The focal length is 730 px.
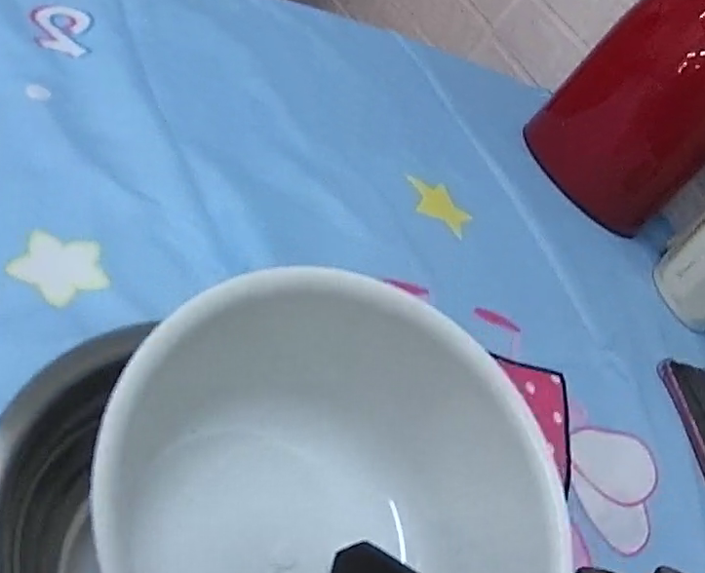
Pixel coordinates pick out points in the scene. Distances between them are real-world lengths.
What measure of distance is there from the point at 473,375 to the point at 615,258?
431 mm

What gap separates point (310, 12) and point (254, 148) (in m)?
0.227

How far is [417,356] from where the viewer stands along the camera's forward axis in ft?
0.545

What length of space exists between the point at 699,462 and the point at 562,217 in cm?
20.9

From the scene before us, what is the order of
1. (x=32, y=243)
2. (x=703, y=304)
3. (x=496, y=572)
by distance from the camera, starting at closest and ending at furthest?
(x=496, y=572), (x=32, y=243), (x=703, y=304)

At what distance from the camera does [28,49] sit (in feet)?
1.104

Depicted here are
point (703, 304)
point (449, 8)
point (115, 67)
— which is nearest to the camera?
point (115, 67)

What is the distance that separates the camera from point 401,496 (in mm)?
175

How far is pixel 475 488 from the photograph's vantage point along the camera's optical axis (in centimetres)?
16.9

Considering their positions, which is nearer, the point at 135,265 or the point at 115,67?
the point at 135,265

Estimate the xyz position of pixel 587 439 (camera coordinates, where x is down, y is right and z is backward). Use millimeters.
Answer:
(77, 128, -371)

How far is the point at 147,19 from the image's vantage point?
1.359ft

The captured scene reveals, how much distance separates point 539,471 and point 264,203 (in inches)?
8.64

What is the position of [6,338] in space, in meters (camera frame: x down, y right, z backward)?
(0.015, -0.115, -0.224)

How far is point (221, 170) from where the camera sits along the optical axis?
347 mm

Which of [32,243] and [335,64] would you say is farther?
[335,64]

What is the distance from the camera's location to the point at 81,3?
390 mm

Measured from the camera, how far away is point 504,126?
60.6cm

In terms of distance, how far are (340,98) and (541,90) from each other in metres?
0.357

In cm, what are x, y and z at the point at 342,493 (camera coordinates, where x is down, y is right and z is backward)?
(4.9, -0.2, -16.9)

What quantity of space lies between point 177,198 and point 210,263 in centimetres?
3.9

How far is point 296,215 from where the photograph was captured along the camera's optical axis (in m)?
0.354
